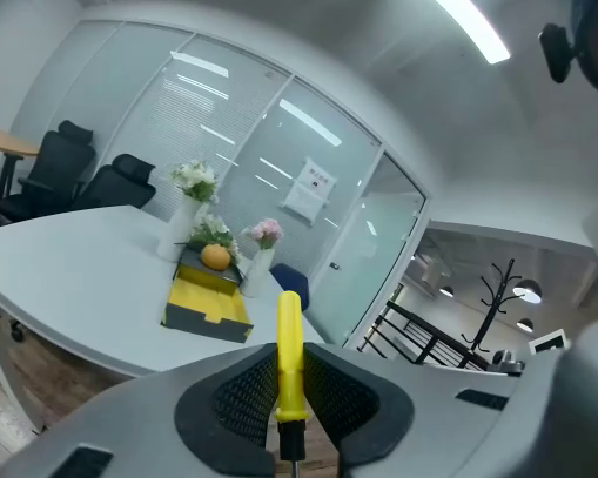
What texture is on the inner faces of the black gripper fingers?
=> A fine grid of small bumps or holes
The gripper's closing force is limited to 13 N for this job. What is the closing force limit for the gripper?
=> 13 N
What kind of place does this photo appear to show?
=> It appears to be an office with glass partitions.
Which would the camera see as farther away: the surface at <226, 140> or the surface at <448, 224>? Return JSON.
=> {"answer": "surface at <448, 224>"}
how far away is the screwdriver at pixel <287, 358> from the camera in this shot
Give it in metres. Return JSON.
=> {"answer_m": 0.10}
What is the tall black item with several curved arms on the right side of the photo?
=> It is a coat rack.
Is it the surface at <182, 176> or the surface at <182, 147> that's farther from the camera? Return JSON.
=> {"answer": "surface at <182, 147>"}
